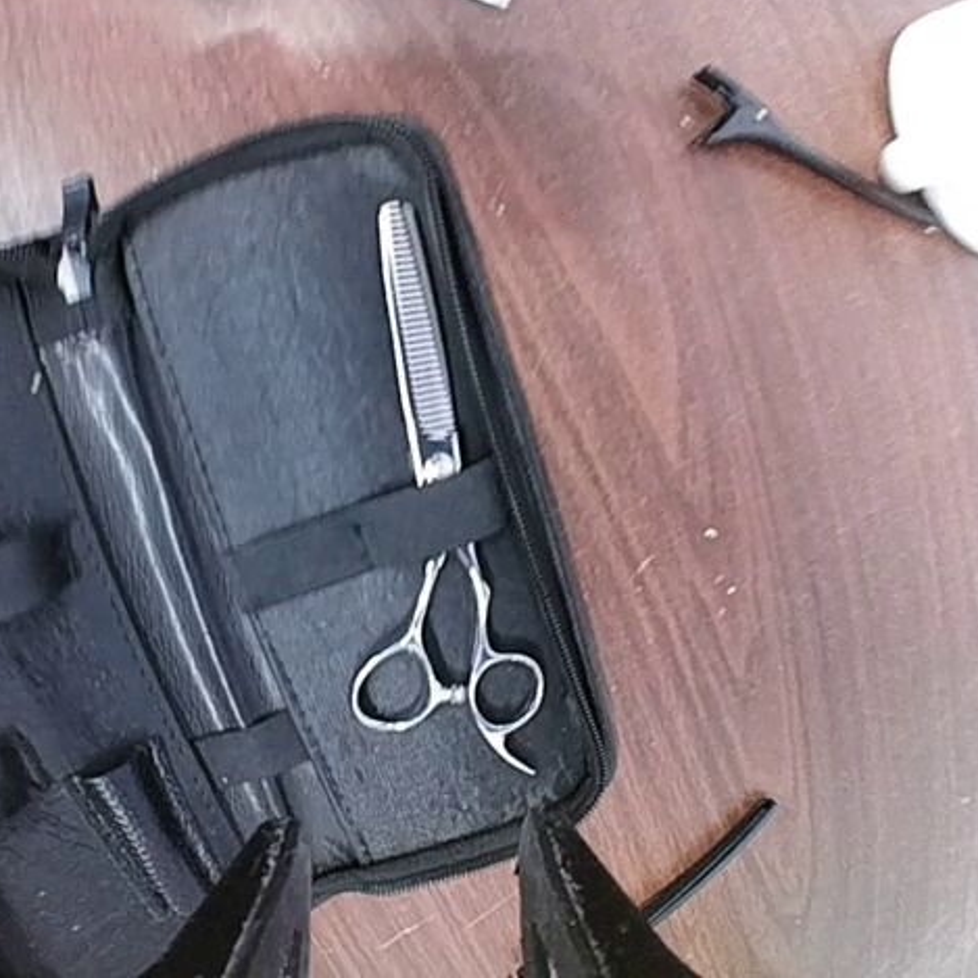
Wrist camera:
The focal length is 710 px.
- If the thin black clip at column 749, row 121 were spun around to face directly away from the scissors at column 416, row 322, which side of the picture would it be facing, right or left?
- Right.
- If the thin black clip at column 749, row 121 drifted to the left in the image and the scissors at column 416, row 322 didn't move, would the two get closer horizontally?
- Yes.
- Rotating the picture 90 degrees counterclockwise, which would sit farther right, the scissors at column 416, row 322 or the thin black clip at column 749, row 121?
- The scissors.
